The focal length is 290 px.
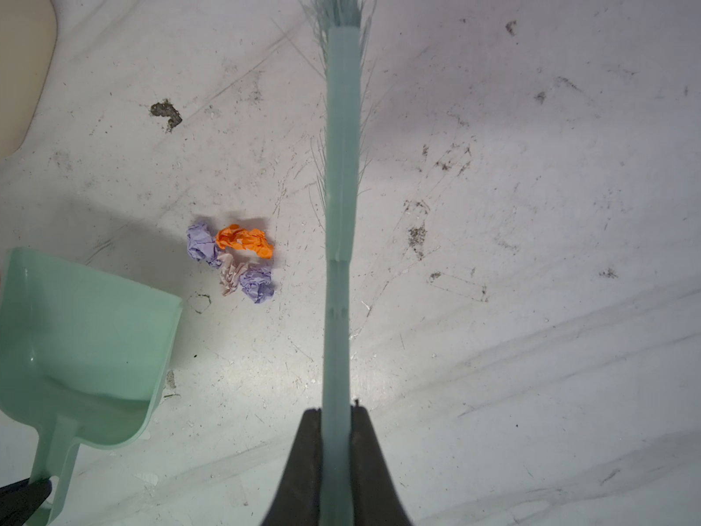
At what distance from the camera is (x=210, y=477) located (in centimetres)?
30.6

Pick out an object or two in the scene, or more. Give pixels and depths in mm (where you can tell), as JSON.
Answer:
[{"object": "pale green brush", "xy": [342, 181]}, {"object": "white marble-patterned worktop", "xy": [553, 319], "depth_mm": 264}]

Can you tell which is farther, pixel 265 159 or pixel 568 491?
pixel 568 491

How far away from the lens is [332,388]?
0.085 meters

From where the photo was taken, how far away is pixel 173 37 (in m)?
0.253

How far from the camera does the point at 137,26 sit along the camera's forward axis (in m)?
0.253

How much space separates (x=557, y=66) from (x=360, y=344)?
267 millimetres

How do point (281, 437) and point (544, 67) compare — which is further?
point (281, 437)

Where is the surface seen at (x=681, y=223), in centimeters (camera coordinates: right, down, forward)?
(25.9, -3.0, 24.9)

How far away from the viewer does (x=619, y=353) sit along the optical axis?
0.265m

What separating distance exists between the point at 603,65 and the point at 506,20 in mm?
81

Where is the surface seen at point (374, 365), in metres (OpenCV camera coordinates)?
(0.022, 0.089, 0.280)

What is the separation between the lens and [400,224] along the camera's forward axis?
0.262m

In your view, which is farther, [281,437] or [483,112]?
[281,437]

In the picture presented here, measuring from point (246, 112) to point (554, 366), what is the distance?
34.1cm

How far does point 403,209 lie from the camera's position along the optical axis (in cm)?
26.0

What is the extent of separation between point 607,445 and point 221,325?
1.185 feet

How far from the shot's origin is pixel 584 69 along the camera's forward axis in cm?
23.8
